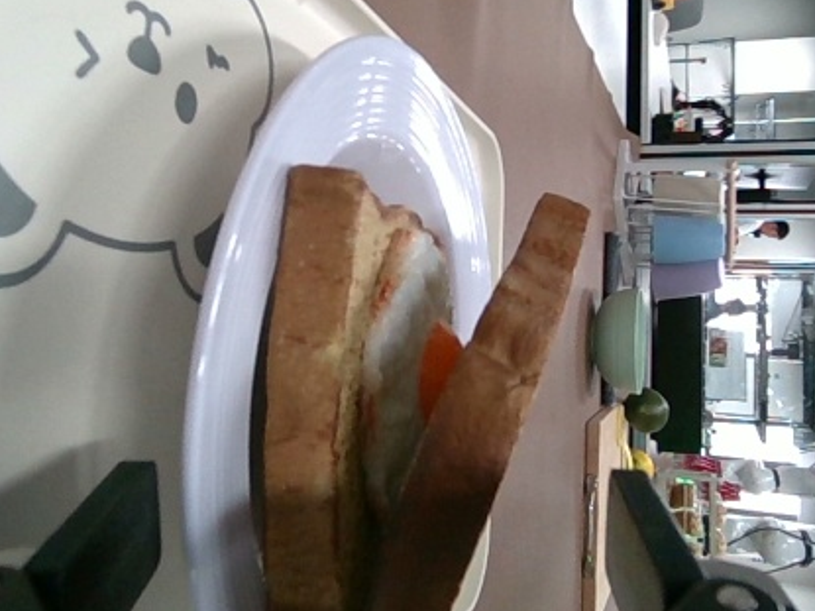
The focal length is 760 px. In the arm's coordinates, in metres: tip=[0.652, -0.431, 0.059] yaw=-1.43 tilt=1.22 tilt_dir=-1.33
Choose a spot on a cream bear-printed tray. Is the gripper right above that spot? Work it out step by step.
Cream bear-printed tray: pixel (81, 14)
Where the gripper would land: (318, 499)
Error right in the image: about -0.021 m
Error up in the image: about 0.109 m
Image right, in the arm's axes = (cos(yaw), sin(yaw)) = (cos(-1.43), sin(-1.43)) = (0.140, -0.990)
Image up, in the arm's axes = (-sin(yaw), cos(yaw)) = (0.990, 0.140)
Move = error right * image right + error up * image up = -0.021 * (0.140, -0.990) + 0.109 * (0.990, 0.140) = (0.105, 0.036) m
New position = tip + move = (0.652, -0.431) + (0.105, 0.036) = (0.757, -0.395) m
Distance to move = sqrt(0.105^2 + 0.036^2) = 0.111 m
Lined up (within 0.02 m)? 0.111 >= 0.02, so no
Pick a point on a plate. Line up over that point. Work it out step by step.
Plate: pixel (370, 111)
Where the gripper would land: (318, 499)
Error right in the image: about 0.062 m
Error up in the image: about 0.096 m
Image right, in the arm's axes = (cos(yaw), sin(yaw)) = (cos(-1.43), sin(-1.43)) = (0.140, -0.990)
Image up, in the arm's axes = (-sin(yaw), cos(yaw)) = (0.990, 0.140)
Move = error right * image right + error up * image up = 0.062 * (0.140, -0.990) + 0.096 * (0.990, 0.140) = (0.104, -0.048) m
New position = tip + move = (0.652, -0.431) + (0.104, -0.048) = (0.756, -0.479) m
Distance to move = sqrt(0.104^2 + (-0.048)^2) = 0.115 m
Lined up before moving (within 0.02 m)? 0.115 >= 0.02, so no
